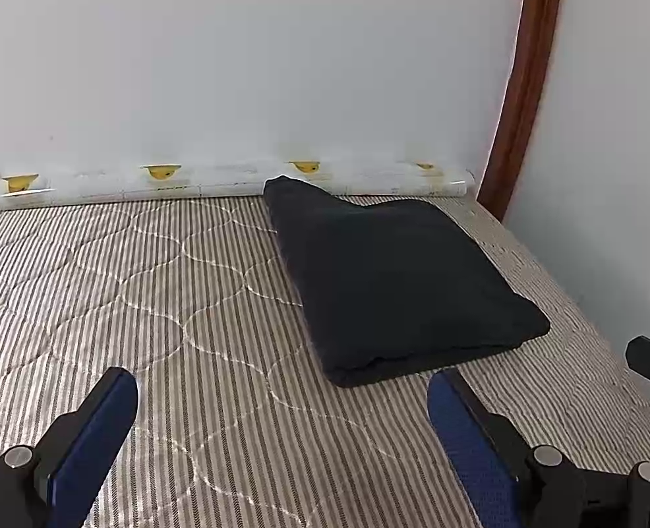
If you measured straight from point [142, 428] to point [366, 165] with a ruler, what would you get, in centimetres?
58.3 centimetres
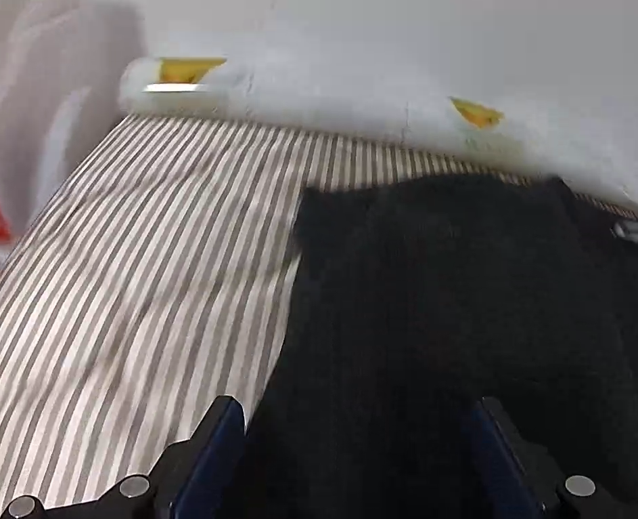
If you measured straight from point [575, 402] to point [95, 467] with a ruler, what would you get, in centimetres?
20.3 centimetres
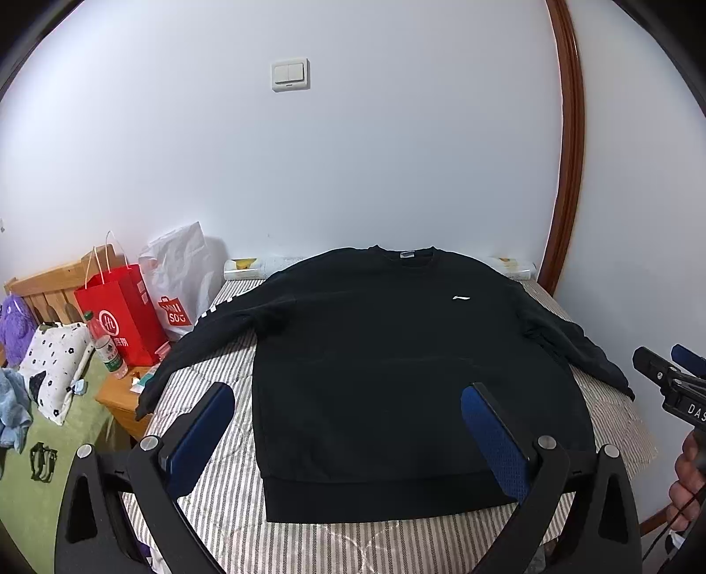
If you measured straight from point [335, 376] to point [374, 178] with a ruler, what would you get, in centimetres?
46.1 centimetres
